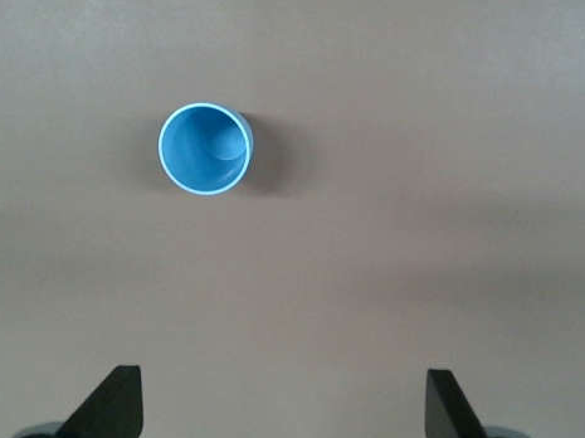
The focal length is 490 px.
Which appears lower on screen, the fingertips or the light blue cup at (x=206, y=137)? the fingertips
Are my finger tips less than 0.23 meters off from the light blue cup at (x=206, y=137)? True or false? false
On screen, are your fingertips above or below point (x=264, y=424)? above
